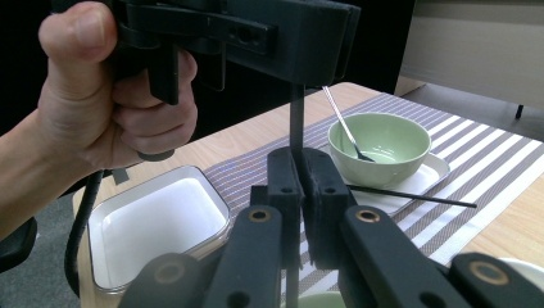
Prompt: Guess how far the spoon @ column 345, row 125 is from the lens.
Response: 15.0 inches

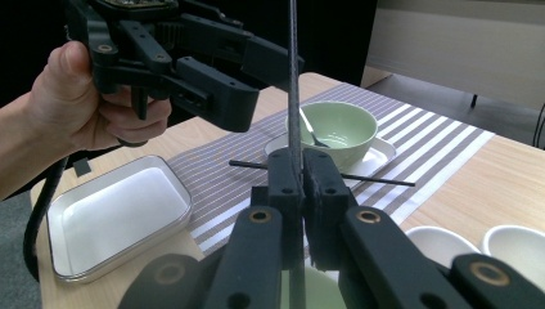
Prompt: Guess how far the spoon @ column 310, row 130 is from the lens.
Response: 15.9 inches

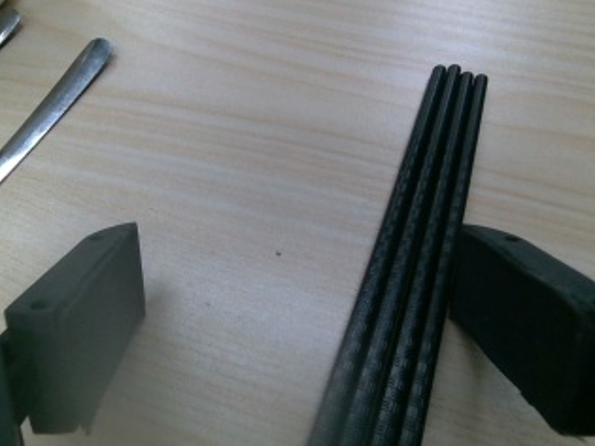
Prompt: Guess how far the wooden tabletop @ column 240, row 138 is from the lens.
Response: 5.1 inches

